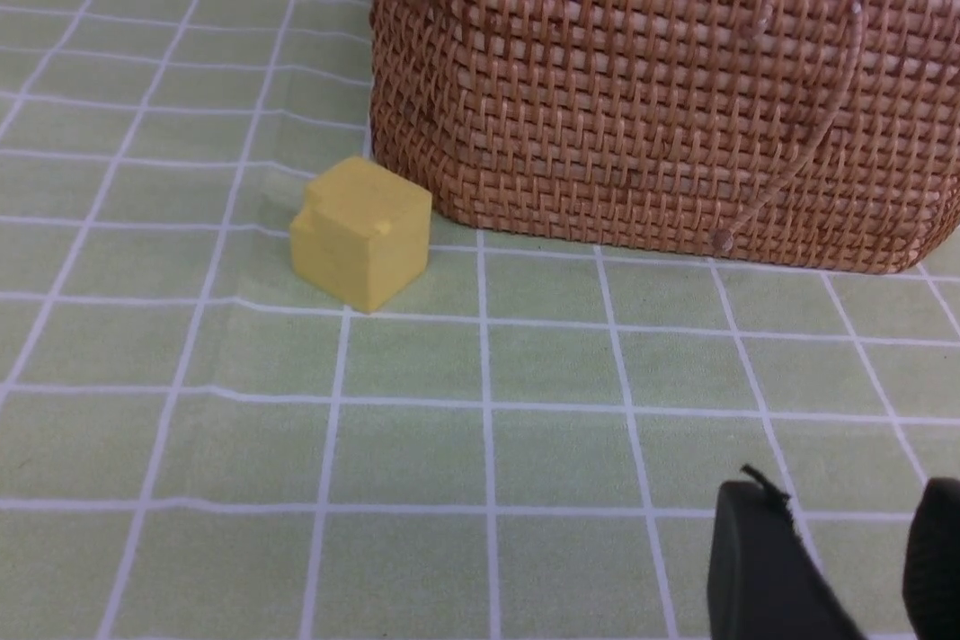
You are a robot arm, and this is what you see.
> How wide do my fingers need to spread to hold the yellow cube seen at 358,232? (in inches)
1.9 inches wide.
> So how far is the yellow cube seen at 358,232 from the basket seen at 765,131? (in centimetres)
14.9 centimetres or so.
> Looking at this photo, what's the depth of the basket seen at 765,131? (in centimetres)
About 29.3 centimetres.
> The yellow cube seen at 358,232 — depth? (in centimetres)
Its depth is about 26.2 centimetres.
